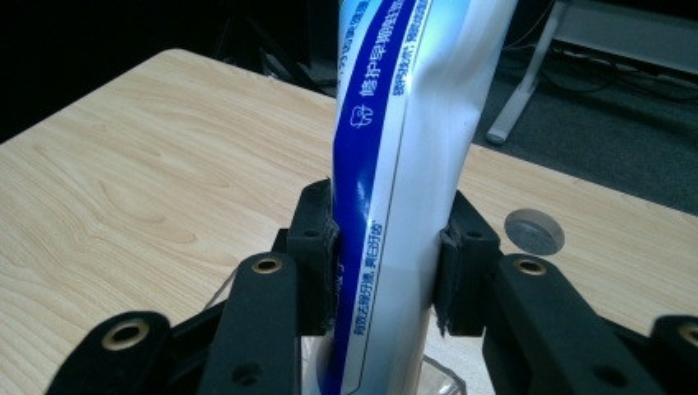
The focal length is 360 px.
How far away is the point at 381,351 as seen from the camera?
0.265ft

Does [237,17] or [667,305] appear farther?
[237,17]

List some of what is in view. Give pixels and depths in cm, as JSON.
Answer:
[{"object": "tube", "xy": [404, 155], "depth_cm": 7.6}, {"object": "round grey cap", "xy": [532, 231], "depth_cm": 31.2}]

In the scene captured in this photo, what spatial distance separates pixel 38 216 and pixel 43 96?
67.1 centimetres

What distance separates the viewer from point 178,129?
0.412m

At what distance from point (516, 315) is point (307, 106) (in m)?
0.401

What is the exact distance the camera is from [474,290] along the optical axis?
0.078 meters

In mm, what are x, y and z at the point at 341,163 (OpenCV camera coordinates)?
(-2, -8, 82)

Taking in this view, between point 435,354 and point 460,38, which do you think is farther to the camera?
point 435,354

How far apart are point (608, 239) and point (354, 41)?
0.321m

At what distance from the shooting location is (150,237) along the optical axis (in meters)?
0.317

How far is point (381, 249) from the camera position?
79mm

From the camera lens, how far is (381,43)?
0.078 m

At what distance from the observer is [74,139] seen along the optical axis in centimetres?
40.6

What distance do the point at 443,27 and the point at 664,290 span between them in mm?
319

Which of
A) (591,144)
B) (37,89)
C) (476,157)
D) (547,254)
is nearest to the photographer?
(547,254)

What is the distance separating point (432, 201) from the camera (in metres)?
0.079

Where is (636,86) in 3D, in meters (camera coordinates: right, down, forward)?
(1.236, -0.476, 1.524)
